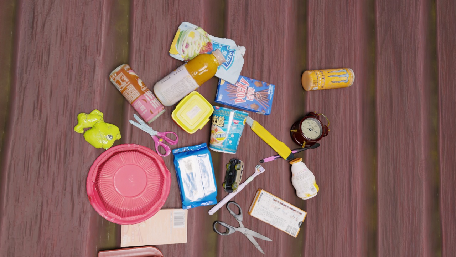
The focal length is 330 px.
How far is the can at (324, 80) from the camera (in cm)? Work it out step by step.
Edge pixels: (301, 81), (354, 76)
Actual size across the line of sight ~ 15.5 cm
Apparent size = sqrt((354 - 301)**2 + (81 - 76)**2) = 53 px
Distance = focal length * actual size / apparent size = 330 * 15.5 / 53 = 96.5 cm
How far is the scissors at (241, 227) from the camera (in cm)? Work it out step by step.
Edge pixels: (217, 220), (264, 253)
Actual size across the line of sight ~ 15.2 cm
Apparent size = sqrt((264 - 217)**2 + (253 - 220)**2) = 57 px
Distance = focal length * actual size / apparent size = 330 * 15.2 / 57 = 88.0 cm
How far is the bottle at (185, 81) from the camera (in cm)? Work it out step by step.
Edge pixels: (157, 98), (222, 54)
Actual size across the line of sight ~ 19.3 cm
Apparent size = sqrt((222 - 157)**2 + (98 - 54)**2) = 78 px
Distance = focal length * actual size / apparent size = 330 * 19.3 / 78 = 81.7 cm
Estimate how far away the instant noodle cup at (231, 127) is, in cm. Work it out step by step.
Edge pixels: (230, 108), (222, 152)
Actual size across the line of sight ~ 11.4 cm
Apparent size = sqrt((230 - 222)**2 + (152 - 108)**2) = 45 px
Distance = focal length * actual size / apparent size = 330 * 11.4 / 45 = 83.6 cm
